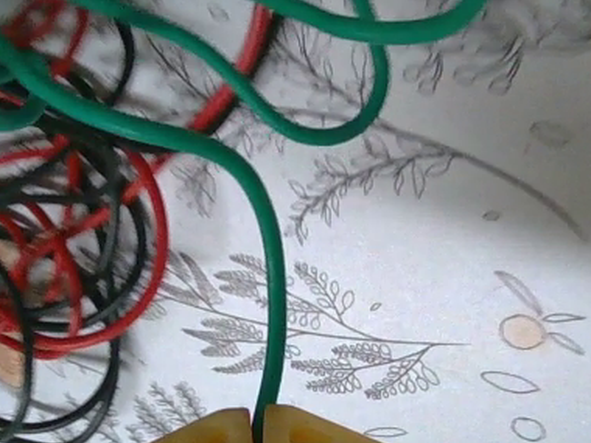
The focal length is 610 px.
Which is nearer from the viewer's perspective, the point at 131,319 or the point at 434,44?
the point at 434,44

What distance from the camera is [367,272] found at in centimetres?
14.2

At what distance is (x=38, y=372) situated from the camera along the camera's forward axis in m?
0.21

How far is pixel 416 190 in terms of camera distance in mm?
132

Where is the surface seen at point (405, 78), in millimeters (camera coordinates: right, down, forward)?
(22, -30, 127)

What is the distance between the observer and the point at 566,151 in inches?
4.64

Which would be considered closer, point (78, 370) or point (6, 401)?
point (78, 370)

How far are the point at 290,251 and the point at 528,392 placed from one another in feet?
0.20

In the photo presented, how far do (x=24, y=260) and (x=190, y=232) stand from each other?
54mm

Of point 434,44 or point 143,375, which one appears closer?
point 434,44

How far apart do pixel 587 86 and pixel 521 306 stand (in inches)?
1.79

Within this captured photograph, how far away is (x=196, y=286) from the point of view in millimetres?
165

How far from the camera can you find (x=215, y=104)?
0.443ft

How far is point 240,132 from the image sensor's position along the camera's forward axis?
0.15m

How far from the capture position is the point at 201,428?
0.270ft

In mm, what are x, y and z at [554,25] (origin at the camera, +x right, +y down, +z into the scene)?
(47, -36, 113)

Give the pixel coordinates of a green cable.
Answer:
(277, 271)
